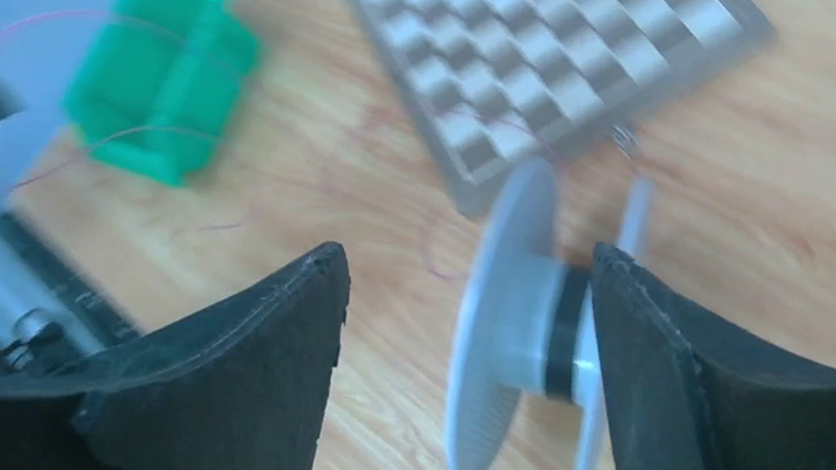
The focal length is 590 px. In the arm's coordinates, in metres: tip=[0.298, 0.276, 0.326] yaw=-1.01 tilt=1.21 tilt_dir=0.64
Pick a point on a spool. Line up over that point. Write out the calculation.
Spool: pixel (526, 333)
Where the gripper would land: (553, 325)
Offset right in the image: about -0.016 m
Offset up in the image: about -0.004 m
Image right, in the arm's axes = (cos(yaw), sin(yaw)) = (cos(-1.01), sin(-1.01)) = (0.532, -0.847)
Image up, in the arm's axes = (-sin(yaw), cos(yaw)) = (0.847, 0.532)
Move = offset right * image right + offset up * image up = -0.016 * (0.532, -0.847) + (-0.004) * (0.847, 0.532) = (-0.012, 0.011) m
Goal = tip + move = (0.298, 0.276) + (-0.012, 0.011) = (0.286, 0.287) m
Distance to move = sqrt((-0.012)^2 + 0.011^2) = 0.016 m
Lined up before the move (within 0.02 m)? 0.016 < 0.02, so yes
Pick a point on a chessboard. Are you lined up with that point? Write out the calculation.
Chessboard: pixel (550, 11)
Where the gripper would land: (553, 325)
Offset right in the image: about -0.004 m
Offset up in the image: about 0.274 m
Image right, in the arm's axes = (cos(yaw), sin(yaw)) = (cos(-1.01), sin(-1.01)) = (0.532, -0.847)
Image up, in the arm's axes = (-sin(yaw), cos(yaw)) = (0.847, 0.532)
Move = offset right * image right + offset up * image up = -0.004 * (0.532, -0.847) + 0.274 * (0.847, 0.532) = (0.230, 0.149) m
Goal = tip + move = (0.298, 0.276) + (0.230, 0.149) = (0.528, 0.425) m
Distance to move = sqrt(0.230^2 + 0.149^2) = 0.274 m
Lined up (within 0.02 m)? 0.274 >= 0.02, so no
